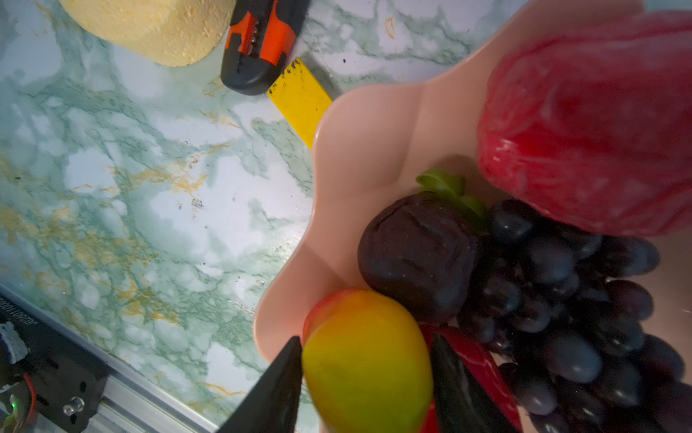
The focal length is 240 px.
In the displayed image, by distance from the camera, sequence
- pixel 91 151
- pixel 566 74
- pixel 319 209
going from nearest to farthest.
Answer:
1. pixel 566 74
2. pixel 319 209
3. pixel 91 151

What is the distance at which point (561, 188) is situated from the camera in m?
0.080

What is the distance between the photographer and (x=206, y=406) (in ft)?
0.677

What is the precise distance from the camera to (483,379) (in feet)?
0.363

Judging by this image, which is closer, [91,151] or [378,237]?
[378,237]

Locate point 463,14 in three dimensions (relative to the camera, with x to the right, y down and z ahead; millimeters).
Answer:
(59, -112, 147)

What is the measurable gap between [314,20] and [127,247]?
222mm

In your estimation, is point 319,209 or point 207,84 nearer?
point 319,209

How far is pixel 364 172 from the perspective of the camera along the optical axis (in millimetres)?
119

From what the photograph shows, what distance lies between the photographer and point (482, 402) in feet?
0.198

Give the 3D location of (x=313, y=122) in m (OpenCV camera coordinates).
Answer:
(-0.032, -0.052, 0.152)

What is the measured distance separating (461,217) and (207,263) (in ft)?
0.627

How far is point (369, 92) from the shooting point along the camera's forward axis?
9.6 cm

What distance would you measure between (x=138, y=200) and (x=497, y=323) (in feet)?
0.853

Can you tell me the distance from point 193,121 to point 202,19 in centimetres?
6.3

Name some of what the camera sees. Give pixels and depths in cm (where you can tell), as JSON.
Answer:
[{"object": "dark wrinkled fruit", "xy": [415, 254], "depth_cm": 9.7}, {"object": "salmon bowl", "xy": [367, 143], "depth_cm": 10.9}, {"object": "yellow-orange mango", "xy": [367, 360]}, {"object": "pale yellow disc", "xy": [157, 26], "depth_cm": 13.8}]

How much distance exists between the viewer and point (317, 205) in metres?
0.117

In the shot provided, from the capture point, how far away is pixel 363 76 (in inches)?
6.25
